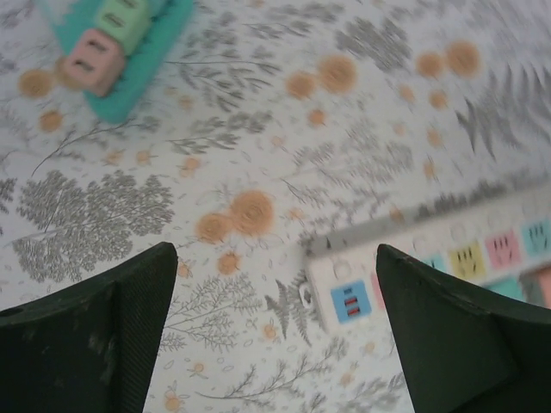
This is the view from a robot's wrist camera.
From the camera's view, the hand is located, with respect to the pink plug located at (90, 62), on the right.
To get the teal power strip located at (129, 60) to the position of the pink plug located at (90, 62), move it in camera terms 1.1 cm to the left, 2.1 cm down and 4.5 cm back.
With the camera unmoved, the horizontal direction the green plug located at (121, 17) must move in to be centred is right.
